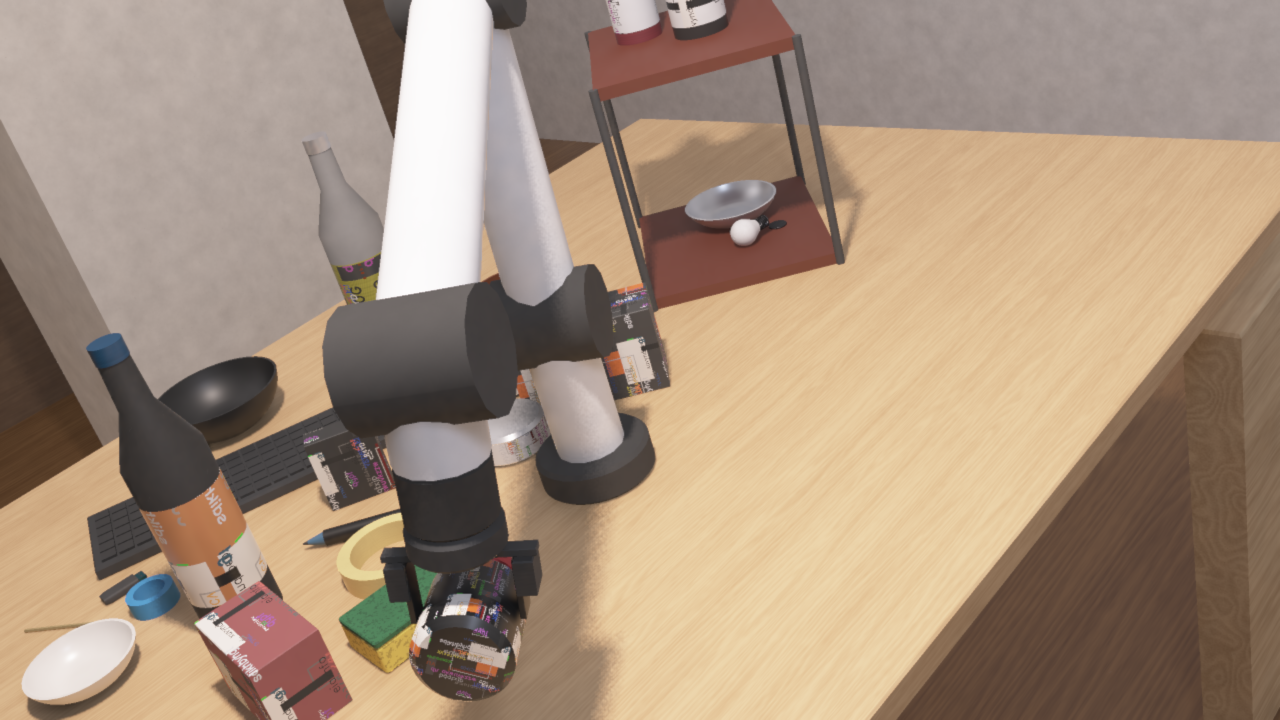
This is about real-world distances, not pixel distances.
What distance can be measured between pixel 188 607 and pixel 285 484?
18.4cm

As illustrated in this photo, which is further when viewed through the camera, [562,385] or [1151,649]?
[1151,649]

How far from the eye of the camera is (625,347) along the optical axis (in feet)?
4.400

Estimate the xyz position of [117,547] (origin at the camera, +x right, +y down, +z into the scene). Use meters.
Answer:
(-0.557, 0.200, 1.340)

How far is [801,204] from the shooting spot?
1.670 meters

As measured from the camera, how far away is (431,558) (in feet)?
2.743

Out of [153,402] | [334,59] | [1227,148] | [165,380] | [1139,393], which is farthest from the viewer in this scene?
[334,59]

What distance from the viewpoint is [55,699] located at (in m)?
1.109

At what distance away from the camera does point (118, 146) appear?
2556 millimetres

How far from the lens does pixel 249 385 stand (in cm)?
159.9

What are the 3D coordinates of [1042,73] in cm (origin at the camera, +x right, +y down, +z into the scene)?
(115.0, -81.8, 359.3)

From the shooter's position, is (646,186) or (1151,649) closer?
(646,186)

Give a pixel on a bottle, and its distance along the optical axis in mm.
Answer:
(179, 488), 1091 mm

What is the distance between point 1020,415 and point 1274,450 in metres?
0.738

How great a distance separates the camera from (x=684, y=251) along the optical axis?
5.360 feet

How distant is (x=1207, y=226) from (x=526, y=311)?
76.8cm

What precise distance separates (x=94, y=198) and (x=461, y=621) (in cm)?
202.0

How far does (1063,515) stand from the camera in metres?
2.429
